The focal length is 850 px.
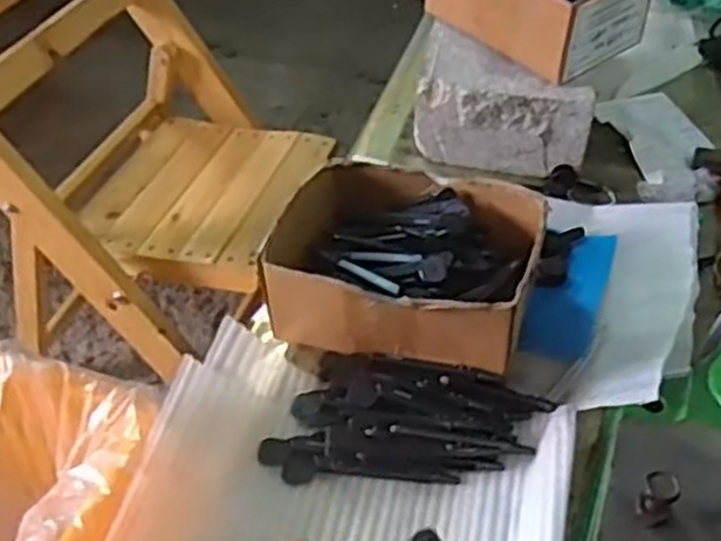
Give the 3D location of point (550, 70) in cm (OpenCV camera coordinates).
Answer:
(15.3, -15.9, 65.8)

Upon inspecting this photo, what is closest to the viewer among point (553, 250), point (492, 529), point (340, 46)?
point (492, 529)

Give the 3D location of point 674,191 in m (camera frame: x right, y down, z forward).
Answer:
(0.251, -0.063, 0.645)

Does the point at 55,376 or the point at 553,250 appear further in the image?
the point at 553,250

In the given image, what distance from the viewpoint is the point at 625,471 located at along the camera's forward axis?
43.4cm

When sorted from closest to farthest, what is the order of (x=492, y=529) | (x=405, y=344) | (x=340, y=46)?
(x=492, y=529)
(x=405, y=344)
(x=340, y=46)

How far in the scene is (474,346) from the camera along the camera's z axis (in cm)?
50.2

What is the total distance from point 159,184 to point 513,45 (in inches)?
22.56

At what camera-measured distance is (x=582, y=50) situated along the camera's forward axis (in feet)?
2.14

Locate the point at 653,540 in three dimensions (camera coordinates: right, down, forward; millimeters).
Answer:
(144, 132, 400)

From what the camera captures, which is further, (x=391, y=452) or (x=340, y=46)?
(x=340, y=46)

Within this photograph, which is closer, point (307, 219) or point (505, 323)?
point (505, 323)

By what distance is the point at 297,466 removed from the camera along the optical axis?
487 mm

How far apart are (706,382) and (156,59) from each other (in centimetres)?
90.6

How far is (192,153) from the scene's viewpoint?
3.783 feet

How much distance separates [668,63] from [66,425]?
0.63 m

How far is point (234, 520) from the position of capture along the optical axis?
18.68 inches

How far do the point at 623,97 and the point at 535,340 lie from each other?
0.34 metres

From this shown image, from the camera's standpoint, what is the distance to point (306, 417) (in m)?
0.51

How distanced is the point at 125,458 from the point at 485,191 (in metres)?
0.28

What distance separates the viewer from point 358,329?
1.741 ft

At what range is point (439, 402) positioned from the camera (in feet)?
1.64

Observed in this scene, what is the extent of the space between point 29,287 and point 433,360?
67.8cm
